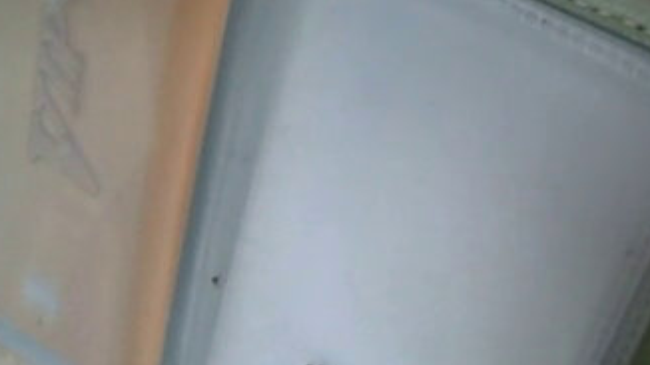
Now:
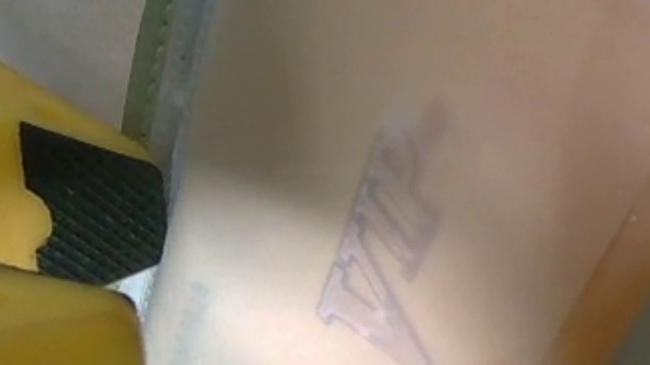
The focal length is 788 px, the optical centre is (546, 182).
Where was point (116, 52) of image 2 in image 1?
out of view
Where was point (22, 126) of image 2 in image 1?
out of view
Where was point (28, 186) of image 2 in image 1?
out of view
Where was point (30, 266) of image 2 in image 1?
out of view
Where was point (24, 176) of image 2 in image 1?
out of view
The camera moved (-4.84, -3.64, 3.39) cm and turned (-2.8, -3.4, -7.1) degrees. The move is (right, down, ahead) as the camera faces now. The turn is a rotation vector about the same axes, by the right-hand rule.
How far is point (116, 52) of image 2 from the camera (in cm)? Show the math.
In image 1: out of view, so can't triangulate
Depth ≈ 12.1 cm
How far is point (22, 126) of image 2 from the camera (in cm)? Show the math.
In image 1: out of view, so can't triangulate
Depth ≈ 8.8 cm
